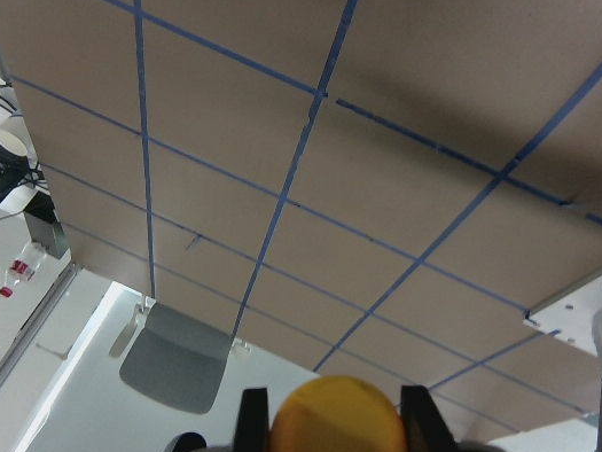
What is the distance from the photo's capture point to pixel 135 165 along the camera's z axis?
92.3cm

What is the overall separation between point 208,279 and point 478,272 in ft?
2.066

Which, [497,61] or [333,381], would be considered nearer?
[333,381]

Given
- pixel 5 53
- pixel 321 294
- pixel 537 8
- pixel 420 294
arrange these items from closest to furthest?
pixel 537 8, pixel 5 53, pixel 420 294, pixel 321 294

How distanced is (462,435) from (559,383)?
0.523 meters

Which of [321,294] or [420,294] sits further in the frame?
[321,294]

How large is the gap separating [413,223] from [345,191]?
0.110 metres

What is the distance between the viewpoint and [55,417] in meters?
2.201

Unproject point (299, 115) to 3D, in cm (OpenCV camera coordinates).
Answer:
(-0.1, -14.2, 68.0)

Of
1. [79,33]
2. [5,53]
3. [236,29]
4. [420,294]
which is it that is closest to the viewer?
[236,29]

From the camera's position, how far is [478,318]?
3.041ft

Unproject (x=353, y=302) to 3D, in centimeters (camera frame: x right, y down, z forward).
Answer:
(10.4, 15.1, 104.8)

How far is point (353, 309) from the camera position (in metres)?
1.074

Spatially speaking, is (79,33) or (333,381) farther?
(79,33)

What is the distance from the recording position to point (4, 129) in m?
1.040

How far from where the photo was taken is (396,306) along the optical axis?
100.2 cm

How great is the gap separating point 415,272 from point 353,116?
339 mm

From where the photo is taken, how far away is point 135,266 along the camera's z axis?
131.5 cm

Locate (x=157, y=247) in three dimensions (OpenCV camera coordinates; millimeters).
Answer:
(-317, 47, 1171)

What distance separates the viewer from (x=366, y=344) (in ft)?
3.921

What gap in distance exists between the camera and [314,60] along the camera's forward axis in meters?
0.600

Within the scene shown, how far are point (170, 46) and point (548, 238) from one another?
54.6 cm

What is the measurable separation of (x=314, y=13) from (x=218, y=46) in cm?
14.1
